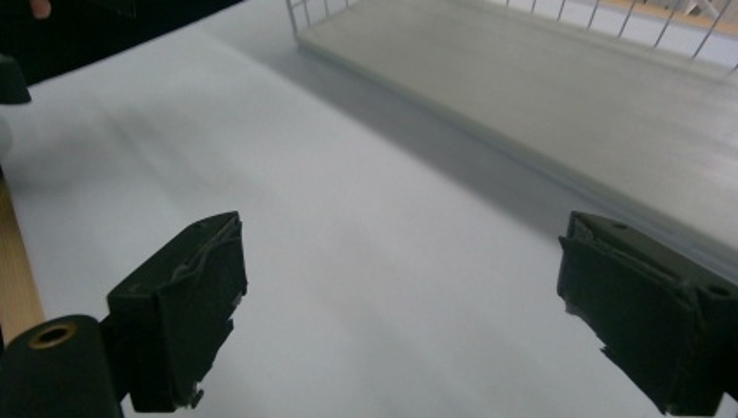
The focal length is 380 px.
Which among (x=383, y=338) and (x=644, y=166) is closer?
(x=383, y=338)

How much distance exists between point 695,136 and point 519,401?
7.41 inches

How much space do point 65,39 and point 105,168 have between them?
96.5 cm

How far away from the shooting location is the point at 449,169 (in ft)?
0.812

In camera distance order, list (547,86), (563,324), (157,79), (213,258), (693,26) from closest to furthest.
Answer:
(213,258) < (563,324) < (547,86) < (693,26) < (157,79)

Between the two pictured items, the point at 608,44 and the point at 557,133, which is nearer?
the point at 557,133

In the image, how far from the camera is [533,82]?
0.887 ft

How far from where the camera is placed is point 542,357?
0.560ft

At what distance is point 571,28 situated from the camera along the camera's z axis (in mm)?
310

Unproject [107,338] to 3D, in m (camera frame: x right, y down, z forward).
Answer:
(-0.043, 0.021, 0.062)

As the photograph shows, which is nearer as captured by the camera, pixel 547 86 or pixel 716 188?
pixel 716 188

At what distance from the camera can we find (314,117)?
0.297 metres

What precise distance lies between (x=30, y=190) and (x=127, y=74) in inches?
6.02

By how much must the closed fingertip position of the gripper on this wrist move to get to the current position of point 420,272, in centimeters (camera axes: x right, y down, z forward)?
(1.9, 2.8, 9.2)

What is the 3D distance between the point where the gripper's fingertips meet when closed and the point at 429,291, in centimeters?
9.5

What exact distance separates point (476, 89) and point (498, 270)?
13.9 centimetres

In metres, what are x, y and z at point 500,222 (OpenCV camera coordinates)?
(0.076, 0.008, 0.218)

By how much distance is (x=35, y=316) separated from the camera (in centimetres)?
22.1

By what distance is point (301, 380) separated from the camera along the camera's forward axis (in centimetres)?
17.8

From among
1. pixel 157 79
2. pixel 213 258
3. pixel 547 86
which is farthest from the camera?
pixel 157 79

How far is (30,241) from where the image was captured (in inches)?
9.84

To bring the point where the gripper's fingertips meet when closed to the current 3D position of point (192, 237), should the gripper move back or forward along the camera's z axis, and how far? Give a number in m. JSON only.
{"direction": "back", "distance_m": 0.033}

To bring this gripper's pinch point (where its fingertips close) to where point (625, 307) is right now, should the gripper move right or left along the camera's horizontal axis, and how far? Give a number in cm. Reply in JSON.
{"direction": "right", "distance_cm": 4.1}

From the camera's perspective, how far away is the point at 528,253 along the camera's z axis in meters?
0.204

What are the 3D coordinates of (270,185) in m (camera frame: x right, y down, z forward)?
(-0.066, -0.016, 0.258)

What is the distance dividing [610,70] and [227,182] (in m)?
0.285

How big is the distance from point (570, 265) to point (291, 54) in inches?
13.25
